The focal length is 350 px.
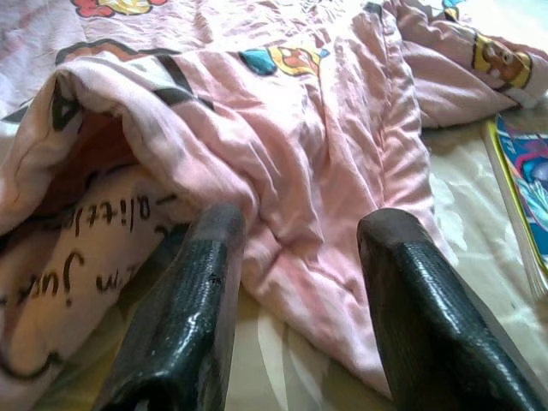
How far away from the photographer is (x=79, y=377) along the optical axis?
201 millimetres

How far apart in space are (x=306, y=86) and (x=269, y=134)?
3.70 inches

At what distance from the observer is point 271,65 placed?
32.4 centimetres

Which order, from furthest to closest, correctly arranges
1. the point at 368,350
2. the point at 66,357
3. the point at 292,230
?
the point at 292,230 > the point at 368,350 > the point at 66,357

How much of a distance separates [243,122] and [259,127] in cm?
1.3

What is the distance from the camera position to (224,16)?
474 millimetres

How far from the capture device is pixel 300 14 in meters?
0.516

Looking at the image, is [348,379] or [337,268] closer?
[348,379]

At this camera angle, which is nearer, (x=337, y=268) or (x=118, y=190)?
(x=118, y=190)

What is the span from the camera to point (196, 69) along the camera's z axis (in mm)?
295

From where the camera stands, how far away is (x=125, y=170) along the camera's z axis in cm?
20.0

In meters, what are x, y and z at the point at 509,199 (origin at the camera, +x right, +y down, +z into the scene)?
(0.225, -0.003, 0.333)

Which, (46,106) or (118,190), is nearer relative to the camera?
(46,106)

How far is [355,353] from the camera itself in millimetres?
212

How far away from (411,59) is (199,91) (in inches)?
9.29

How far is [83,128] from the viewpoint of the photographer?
0.182 metres

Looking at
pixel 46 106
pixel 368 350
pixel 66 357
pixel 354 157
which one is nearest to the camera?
pixel 46 106

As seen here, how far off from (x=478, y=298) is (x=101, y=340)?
0.721ft

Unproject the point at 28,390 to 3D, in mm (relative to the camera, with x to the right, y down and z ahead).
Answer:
(-122, 93, 171)

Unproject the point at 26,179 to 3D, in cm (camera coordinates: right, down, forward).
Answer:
(-12.4, -1.1, 17.2)

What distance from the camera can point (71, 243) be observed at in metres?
0.187

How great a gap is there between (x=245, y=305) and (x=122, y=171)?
11.7 centimetres

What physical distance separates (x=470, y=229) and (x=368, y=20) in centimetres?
22.8
